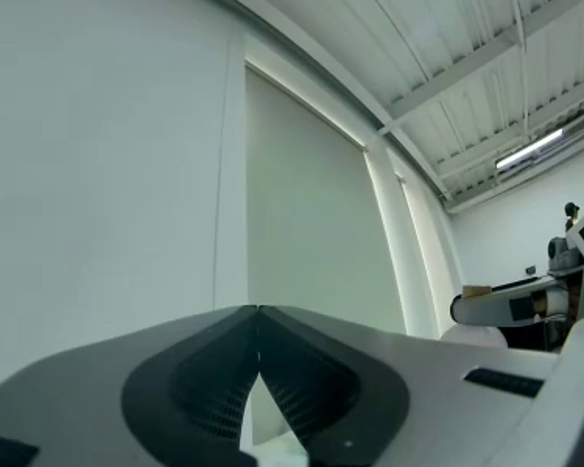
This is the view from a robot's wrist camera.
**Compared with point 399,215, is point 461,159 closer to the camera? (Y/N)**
N.

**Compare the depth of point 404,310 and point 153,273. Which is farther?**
point 404,310

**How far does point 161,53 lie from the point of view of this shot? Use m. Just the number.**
0.57

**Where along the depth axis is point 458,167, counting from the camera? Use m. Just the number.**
3.33

